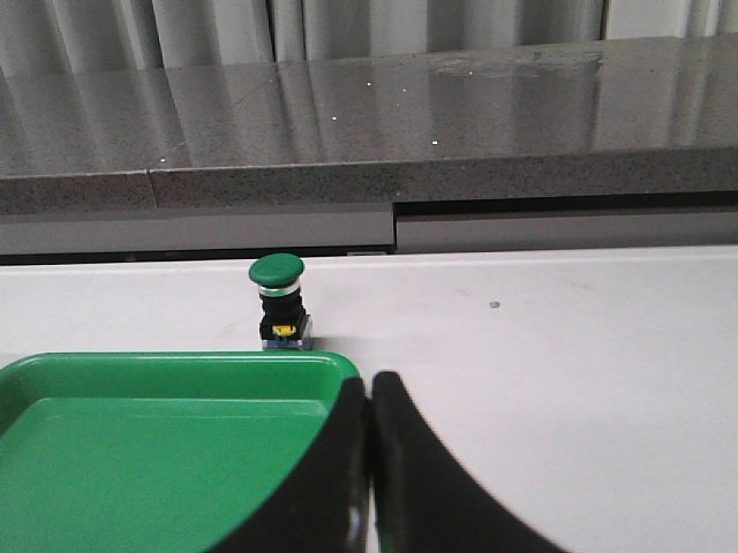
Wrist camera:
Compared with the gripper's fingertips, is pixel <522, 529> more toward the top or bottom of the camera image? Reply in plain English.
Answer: Pixel <522, 529> is closer to the bottom edge than the gripper's fingertips.
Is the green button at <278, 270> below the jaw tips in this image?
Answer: No.
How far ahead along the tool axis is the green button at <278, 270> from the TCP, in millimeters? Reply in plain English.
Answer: Projected onto the approach axis, the distance from the fingertips to the green button at <278, 270> comes to 260 mm.
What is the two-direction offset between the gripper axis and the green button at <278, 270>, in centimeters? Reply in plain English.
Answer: To center the green button at <278, 270> on the tool axis, the gripper moves 6.4 cm to the left and 6.8 cm down.
